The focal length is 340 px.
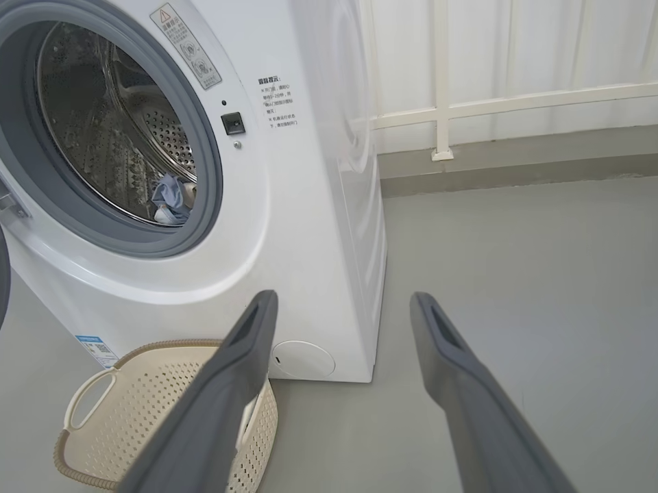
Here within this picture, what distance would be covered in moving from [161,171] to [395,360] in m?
0.488

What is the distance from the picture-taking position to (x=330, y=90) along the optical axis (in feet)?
1.163

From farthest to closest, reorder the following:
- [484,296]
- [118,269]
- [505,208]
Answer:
[505,208]
[484,296]
[118,269]

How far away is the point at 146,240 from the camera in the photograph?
469 millimetres

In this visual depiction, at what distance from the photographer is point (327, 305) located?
43.7cm

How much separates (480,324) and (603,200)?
514mm

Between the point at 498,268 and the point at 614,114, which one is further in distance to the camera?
the point at 614,114

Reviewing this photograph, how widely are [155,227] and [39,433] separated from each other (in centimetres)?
48.2

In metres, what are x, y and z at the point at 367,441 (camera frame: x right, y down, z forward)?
(0.054, 0.270, 0.460)

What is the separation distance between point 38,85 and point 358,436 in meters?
0.639

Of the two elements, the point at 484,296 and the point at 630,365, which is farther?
the point at 484,296

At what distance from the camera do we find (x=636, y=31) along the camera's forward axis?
0.799 m

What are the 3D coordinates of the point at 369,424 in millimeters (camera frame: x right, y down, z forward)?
(58, 256, 479)

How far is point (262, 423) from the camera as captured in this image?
43.1cm

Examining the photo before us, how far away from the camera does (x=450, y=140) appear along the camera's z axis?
1.070m

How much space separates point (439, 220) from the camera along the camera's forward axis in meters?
0.874

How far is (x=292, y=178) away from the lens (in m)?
0.343
